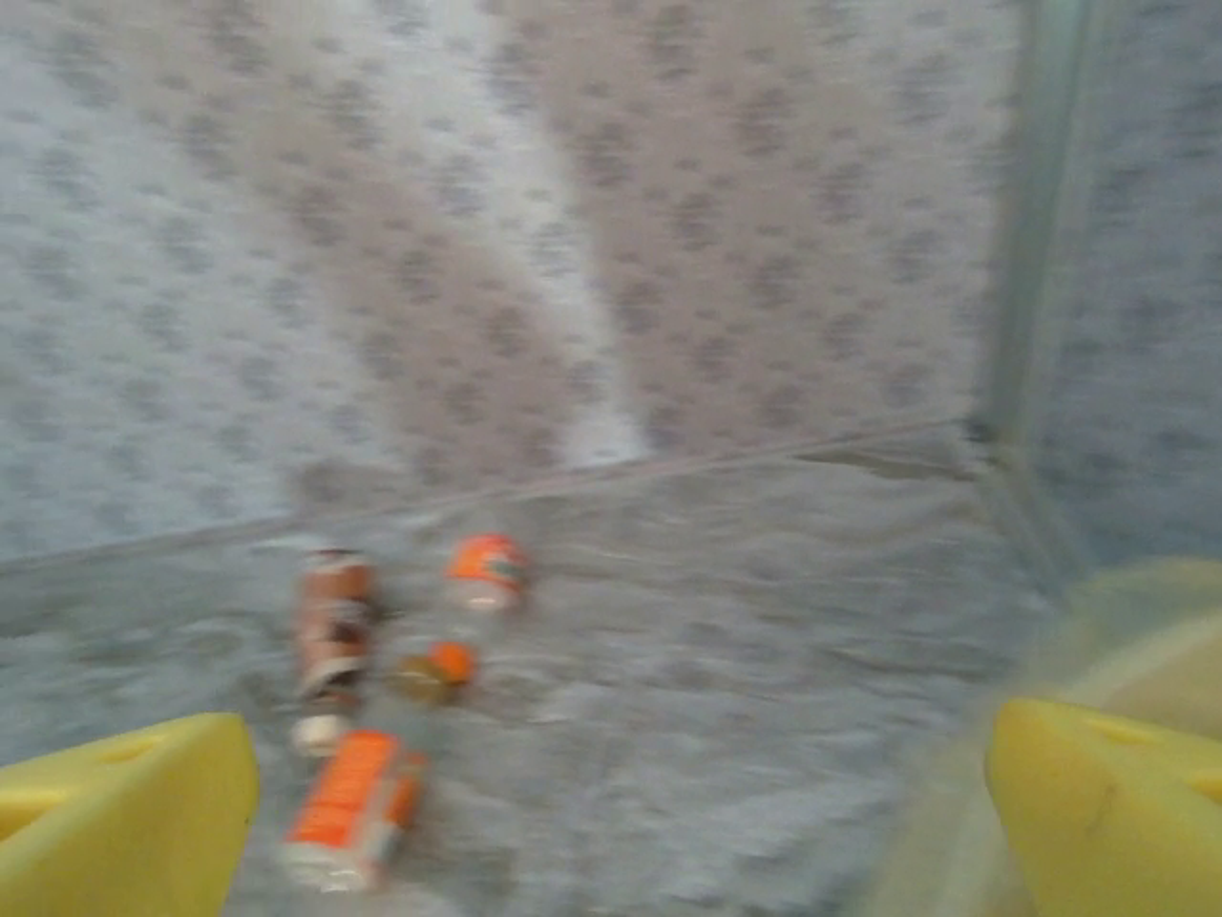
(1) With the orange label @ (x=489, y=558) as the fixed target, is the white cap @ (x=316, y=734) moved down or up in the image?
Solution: up
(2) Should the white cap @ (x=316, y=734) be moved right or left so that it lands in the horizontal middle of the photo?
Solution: right
